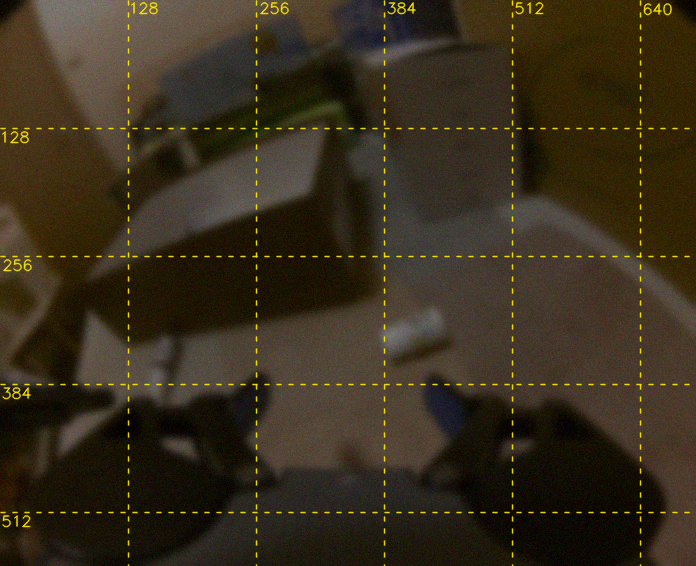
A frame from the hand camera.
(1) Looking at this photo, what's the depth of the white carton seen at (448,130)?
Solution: 0.274 metres
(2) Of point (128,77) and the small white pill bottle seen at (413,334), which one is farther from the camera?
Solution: point (128,77)
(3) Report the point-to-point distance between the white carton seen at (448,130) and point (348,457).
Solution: 0.299 metres
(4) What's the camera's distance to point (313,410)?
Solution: 0.243 metres
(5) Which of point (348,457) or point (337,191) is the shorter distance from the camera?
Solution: point (348,457)
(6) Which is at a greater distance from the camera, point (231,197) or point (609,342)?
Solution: point (231,197)
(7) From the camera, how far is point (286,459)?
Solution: 0.221 metres
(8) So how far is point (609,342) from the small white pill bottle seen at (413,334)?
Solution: 0.162 metres
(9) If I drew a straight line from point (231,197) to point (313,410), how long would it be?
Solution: 0.382 metres
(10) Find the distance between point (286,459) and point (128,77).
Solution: 1.856 metres
